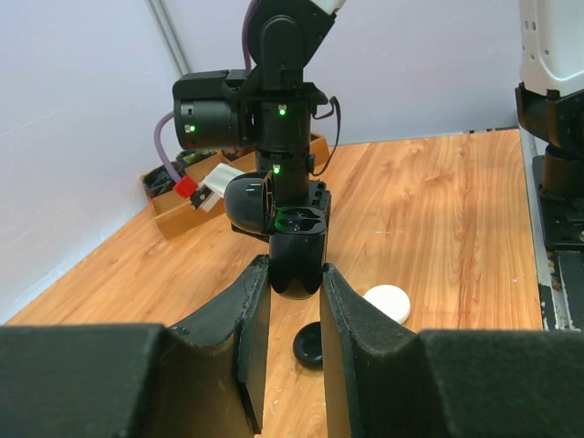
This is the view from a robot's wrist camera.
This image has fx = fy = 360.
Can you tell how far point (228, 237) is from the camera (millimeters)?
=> 575
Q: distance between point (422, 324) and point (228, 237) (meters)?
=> 0.337
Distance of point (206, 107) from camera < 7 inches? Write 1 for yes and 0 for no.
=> 0
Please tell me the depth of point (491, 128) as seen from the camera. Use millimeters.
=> 707
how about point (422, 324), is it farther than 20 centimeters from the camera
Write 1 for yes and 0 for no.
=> 1
